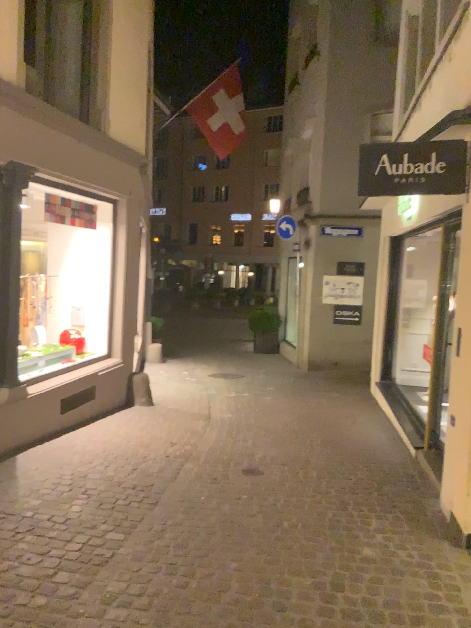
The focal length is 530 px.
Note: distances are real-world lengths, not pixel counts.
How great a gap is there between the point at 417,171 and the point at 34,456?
3.93 metres

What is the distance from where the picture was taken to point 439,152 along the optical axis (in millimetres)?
3656

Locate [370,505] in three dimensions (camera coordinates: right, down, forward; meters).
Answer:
(1.01, 1.47, 3.90)

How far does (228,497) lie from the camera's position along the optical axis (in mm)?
3996

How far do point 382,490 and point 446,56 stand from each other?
3.60m

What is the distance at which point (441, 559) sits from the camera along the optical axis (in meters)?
3.12

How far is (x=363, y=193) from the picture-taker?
379 centimetres

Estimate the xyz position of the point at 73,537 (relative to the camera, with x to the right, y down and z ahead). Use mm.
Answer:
(-989, 1415, 3229)

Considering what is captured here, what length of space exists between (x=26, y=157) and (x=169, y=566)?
3.47 metres

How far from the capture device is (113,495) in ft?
12.8

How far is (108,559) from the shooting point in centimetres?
300

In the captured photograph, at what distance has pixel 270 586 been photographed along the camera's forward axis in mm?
2779

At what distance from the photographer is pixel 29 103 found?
14.7 feet

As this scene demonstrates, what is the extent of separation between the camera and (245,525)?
3.52m

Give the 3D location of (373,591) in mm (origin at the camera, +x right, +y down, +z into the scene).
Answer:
(728, 1495, 2764)
